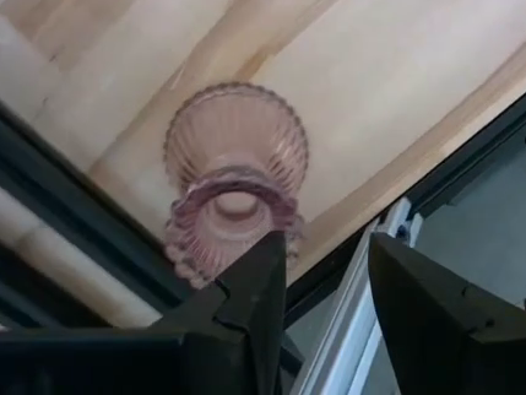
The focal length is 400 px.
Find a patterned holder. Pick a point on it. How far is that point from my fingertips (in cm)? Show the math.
Where the fingertips would meet: at (329, 247), depth ≈ 11.0 cm
Patterned holder: at (236, 145), depth ≈ 20.2 cm
Ahead = object depth − fingertip depth = 20.2 − 11.0 = 9.2 cm
Right of the fingertips ≈ -3.9 cm
Down from the fingertips ≈ -3.5 cm
Total distance = √(ahead² + right² + down²) = √(9.2² + (-3.9)² + (-3.5)²) = 10.6 cm
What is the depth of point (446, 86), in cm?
20.8
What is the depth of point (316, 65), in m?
0.195
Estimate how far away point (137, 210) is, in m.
0.213
